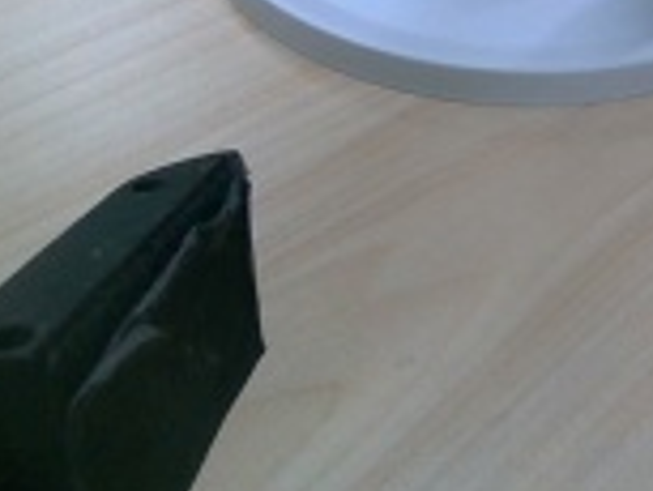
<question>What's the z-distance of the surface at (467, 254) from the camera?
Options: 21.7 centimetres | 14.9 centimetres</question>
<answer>21.7 centimetres</answer>
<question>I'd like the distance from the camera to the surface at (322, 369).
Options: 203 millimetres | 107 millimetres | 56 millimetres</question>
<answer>203 millimetres</answer>
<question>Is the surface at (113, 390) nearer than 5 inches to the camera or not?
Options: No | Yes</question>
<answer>Yes</answer>
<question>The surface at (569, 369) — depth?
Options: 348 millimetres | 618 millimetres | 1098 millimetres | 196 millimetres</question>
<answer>196 millimetres</answer>
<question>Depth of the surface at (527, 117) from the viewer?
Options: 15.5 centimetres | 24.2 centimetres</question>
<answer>24.2 centimetres</answer>
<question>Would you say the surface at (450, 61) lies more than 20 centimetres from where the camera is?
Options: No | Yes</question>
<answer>Yes</answer>
